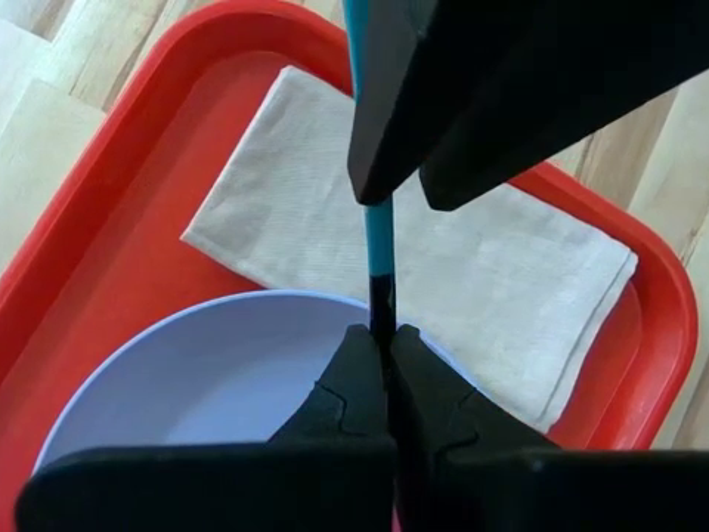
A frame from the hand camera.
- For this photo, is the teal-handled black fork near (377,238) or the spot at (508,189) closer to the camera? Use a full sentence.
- Of the teal-handled black fork near (377,238) and the spot at (508,189), the one in front from the camera's view is the teal-handled black fork near (377,238).
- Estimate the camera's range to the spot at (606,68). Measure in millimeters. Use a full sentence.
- The estimated depth of the spot at (606,68) from the camera is 61 mm.
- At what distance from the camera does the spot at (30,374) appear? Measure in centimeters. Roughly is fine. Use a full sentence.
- The distance between the lens and the spot at (30,374) is 26 cm.
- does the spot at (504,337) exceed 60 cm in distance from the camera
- no
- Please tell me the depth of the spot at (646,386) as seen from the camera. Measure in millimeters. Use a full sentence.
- Seen from the camera, the spot at (646,386) lies at a depth of 295 mm.
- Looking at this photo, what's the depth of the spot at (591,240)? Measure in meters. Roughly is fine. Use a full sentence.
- The spot at (591,240) lies at roughly 0.28 m from the camera.
